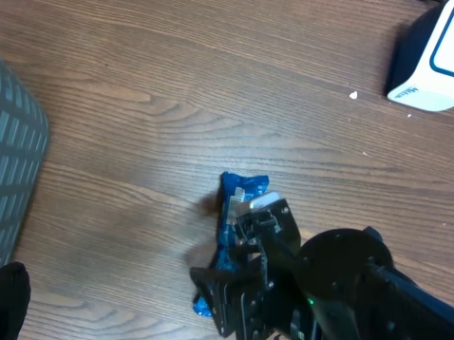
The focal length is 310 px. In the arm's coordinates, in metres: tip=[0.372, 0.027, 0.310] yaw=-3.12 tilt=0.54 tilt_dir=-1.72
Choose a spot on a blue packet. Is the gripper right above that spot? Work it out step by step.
Blue packet: at (241, 188)
Spot straight below the gripper: (162, 214)
Offset right in the image ≈ 0.100 m
Offset up in the image ≈ 0.035 m
Image right, in the arm's axes = (cos(yaw), sin(yaw)) = (cos(-3.12), sin(-3.12)) = (-1.000, -0.022)
Image up, in the arm's axes = (-sin(yaw), cos(yaw)) = (0.022, -1.000)
Move = offset right · image right + offset up · image up = 0.100 · (-1.000, -0.022) + 0.035 · (0.022, -1.000) = (-0.099, -0.037) m
New position = tip + move = (0.372, 0.027) + (-0.099, -0.037) = (0.273, -0.010) m
Length of the move = √((-0.099)² + (-0.037)²) = 0.106 m
Lined up (within 0.02 m)? 0.106 ≥ 0.02, so no
